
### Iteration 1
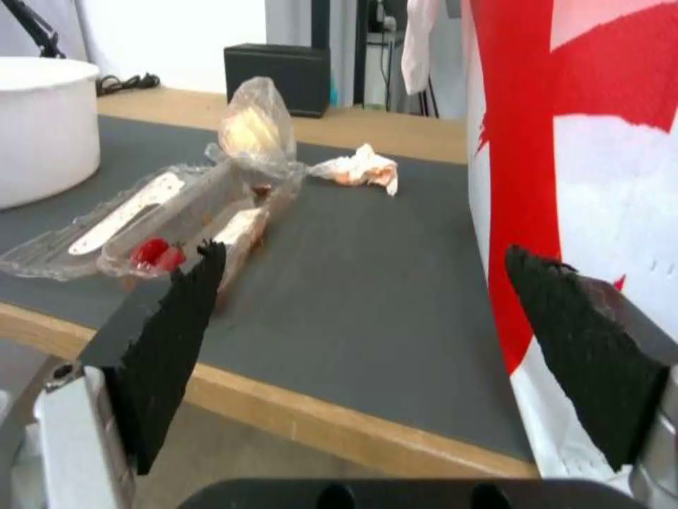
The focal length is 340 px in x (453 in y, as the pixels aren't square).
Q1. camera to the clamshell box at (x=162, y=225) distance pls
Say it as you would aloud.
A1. Two hundred ninety-four millimetres.

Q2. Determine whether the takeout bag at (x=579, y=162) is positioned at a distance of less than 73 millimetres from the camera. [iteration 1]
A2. Nope.


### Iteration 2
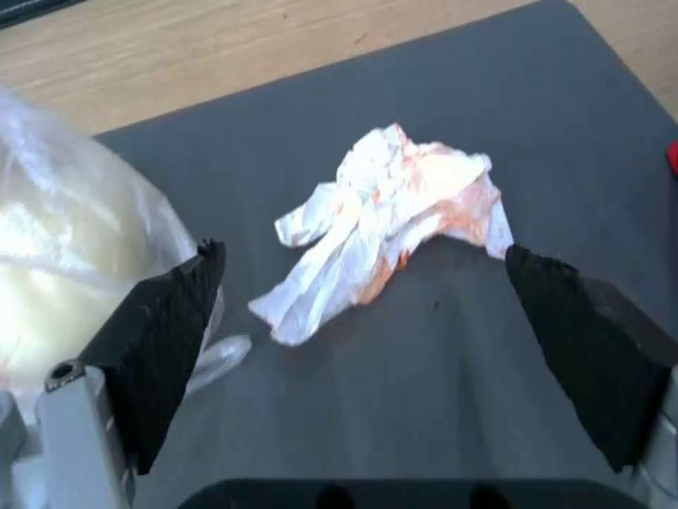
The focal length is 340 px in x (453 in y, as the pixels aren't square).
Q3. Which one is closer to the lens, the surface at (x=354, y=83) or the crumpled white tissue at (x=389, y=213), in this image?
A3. The crumpled white tissue at (x=389, y=213).

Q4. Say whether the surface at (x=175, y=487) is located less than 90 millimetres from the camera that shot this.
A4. Nope.

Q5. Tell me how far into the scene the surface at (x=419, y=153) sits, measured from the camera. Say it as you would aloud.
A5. One hundred sixty-three millimetres.

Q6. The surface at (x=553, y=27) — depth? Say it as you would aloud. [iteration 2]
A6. Two hundred thirty-six millimetres.

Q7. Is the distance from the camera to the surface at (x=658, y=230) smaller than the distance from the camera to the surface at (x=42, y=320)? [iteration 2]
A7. Nope.

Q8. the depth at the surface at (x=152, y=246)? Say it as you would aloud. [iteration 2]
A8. One hundred thirty-one millimetres.

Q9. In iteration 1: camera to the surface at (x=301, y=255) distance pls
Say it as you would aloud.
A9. Three hundred nineteen millimetres.

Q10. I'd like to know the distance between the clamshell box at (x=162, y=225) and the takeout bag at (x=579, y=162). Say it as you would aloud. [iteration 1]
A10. Two hundred ninety-four millimetres.

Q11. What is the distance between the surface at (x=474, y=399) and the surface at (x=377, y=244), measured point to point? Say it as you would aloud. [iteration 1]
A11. One hundred fifty-four millimetres.

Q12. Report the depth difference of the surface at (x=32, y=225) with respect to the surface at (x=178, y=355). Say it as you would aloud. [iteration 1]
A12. Two hundred forty-nine millimetres.

